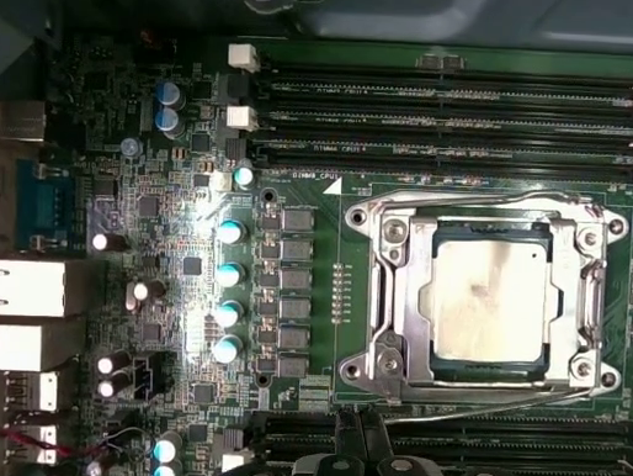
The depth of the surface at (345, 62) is 18 cm.
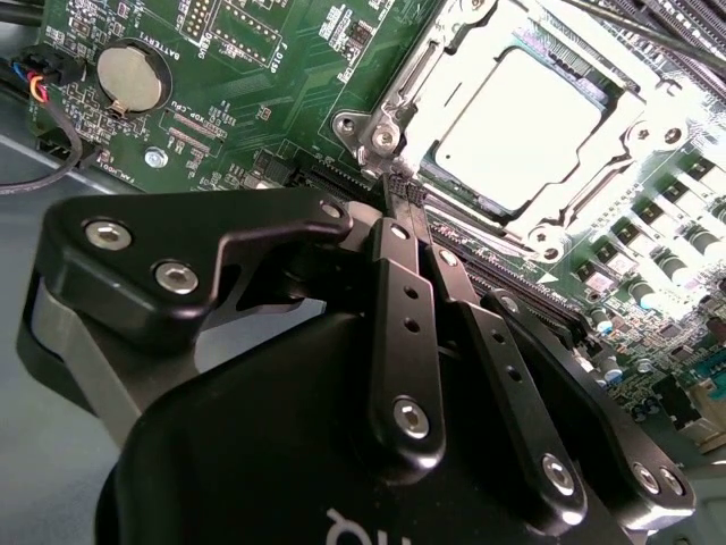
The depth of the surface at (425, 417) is 7 cm.
